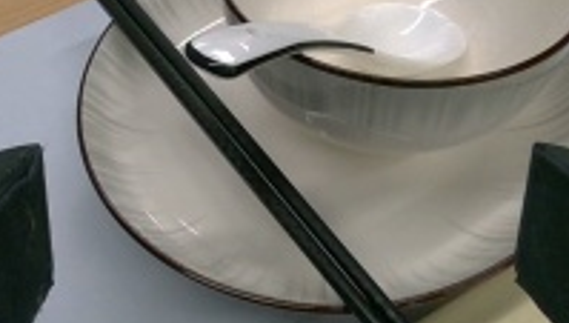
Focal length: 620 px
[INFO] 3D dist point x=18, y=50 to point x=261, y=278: 17.5cm
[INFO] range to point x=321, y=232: 17.8cm
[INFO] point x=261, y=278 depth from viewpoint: 19.5cm
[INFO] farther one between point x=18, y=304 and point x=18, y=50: point x=18, y=50
